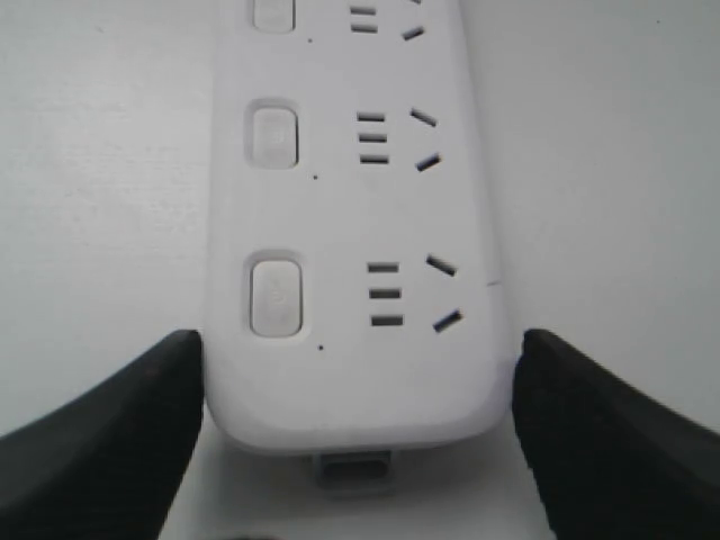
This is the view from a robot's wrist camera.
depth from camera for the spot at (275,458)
I'd estimate 5.5 inches.

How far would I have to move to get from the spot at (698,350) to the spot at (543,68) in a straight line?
Approximately 4.1 inches.

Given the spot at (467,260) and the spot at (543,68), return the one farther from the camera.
The spot at (543,68), it's more distant.

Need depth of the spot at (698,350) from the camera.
6.5 inches or so.

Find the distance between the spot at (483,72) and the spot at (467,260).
3.5 inches or so.

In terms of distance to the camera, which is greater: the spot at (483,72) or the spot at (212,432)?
That's the spot at (483,72).

